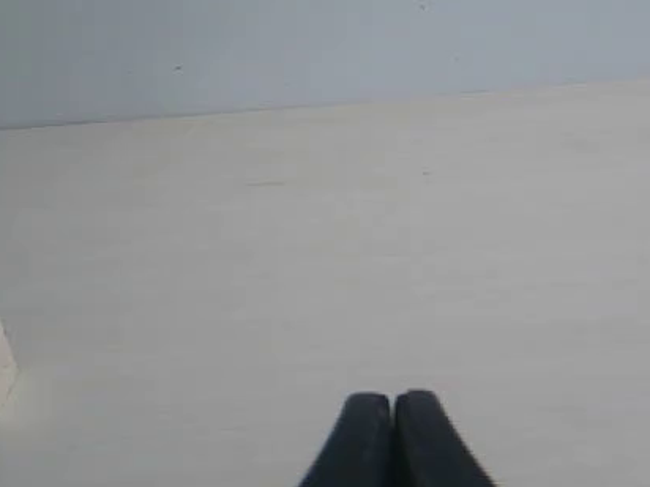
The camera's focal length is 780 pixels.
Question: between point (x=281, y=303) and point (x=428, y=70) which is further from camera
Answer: Point (x=428, y=70).

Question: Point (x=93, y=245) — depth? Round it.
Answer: 0.52 metres.

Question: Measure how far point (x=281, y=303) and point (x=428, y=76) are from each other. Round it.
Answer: 0.30 metres.

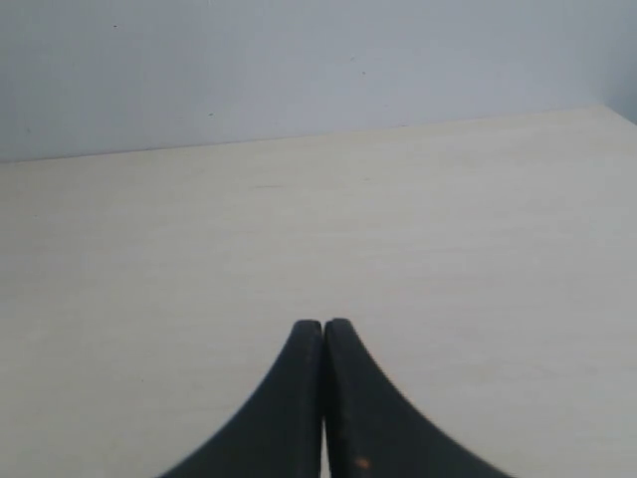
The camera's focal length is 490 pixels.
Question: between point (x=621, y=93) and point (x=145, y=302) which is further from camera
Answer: Point (x=621, y=93).

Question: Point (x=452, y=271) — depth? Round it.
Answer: 0.42 metres.

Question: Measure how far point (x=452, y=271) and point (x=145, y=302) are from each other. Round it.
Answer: 0.26 metres.

